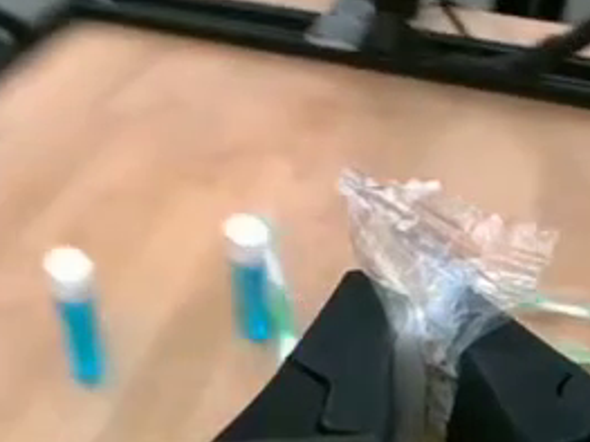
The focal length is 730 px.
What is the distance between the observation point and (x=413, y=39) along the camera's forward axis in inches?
29.85

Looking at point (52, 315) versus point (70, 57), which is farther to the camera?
point (70, 57)

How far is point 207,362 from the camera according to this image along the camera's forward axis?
1.577 ft

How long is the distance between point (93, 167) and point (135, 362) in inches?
8.45

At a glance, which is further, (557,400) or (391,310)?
(391,310)

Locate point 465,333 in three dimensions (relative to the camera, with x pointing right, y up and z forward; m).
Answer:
(0.020, -0.013, 0.085)

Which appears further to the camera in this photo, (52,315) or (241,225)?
(52,315)

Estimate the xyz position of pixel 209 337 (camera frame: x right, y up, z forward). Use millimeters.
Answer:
(-56, -77, 496)

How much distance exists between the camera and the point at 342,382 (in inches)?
2.86

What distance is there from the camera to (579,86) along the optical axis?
705mm

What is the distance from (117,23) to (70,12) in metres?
0.054

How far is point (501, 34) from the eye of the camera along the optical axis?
810 mm

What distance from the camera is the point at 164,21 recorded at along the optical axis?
0.807 meters

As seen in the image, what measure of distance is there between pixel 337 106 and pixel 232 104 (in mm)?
102

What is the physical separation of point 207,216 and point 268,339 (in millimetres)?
133

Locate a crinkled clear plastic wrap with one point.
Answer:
(440,250)

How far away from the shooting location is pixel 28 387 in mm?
468

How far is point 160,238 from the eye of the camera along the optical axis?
56.5 cm
